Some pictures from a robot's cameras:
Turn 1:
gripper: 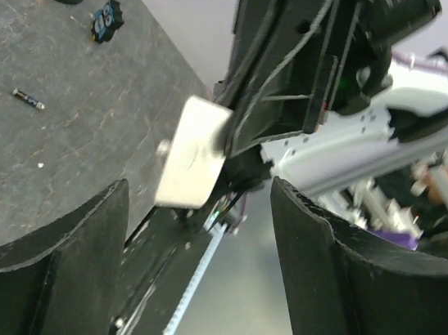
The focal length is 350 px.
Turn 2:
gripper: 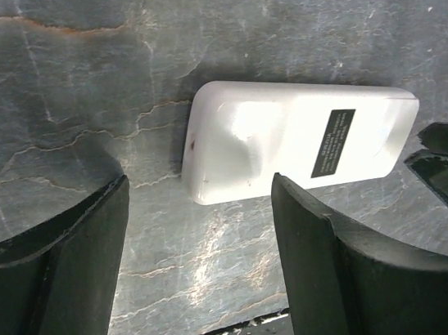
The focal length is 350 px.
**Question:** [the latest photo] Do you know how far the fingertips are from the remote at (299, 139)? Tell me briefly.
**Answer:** 0.050 m in a straight line.

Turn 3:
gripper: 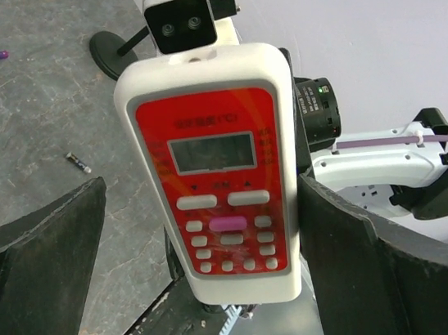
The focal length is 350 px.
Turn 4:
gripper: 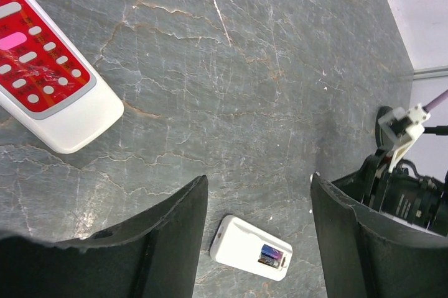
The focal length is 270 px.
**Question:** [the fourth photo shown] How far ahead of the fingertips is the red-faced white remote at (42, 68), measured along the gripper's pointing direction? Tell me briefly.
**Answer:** 0.060 m more.

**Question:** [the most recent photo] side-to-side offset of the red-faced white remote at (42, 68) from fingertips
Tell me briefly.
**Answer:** Should be 0.131 m to the left.

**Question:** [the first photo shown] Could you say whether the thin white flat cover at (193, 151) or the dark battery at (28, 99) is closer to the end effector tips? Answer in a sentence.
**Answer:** It would be the thin white flat cover.

